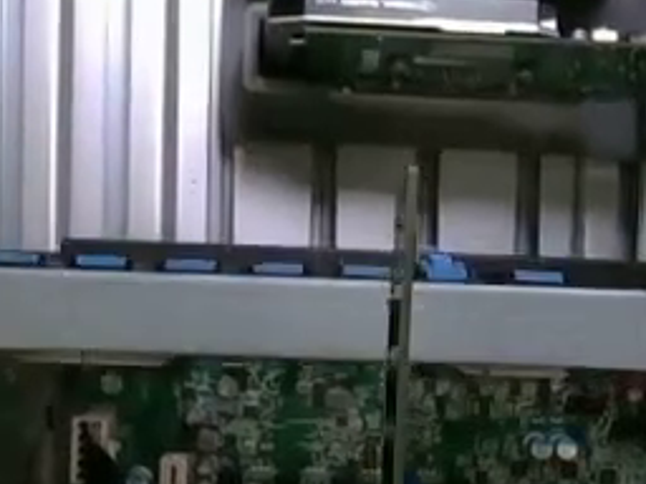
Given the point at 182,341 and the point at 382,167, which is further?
the point at 382,167

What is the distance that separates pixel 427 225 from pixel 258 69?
0.297ft

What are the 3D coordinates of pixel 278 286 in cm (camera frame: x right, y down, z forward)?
(-0.9, 0.9, 20.8)

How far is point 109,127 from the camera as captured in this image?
0.378 metres

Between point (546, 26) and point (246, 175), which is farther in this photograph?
point (246, 175)

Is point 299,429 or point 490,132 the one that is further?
point 490,132

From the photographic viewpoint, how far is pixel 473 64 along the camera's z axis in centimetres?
33.1

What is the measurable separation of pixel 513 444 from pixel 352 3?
0.544 feet

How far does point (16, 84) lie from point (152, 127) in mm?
53

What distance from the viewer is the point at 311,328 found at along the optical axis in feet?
0.683

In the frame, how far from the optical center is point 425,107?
14.91 inches

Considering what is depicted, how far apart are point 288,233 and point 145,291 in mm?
176

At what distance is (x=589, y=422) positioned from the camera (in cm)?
36.2

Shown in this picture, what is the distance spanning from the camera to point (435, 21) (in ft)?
1.014

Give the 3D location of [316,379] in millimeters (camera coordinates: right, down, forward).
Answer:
(-2, 50, 358)

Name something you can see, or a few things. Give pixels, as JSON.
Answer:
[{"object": "ram", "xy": [397, 422]}]

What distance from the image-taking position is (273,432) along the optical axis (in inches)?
14.01

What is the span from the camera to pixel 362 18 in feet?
1.012
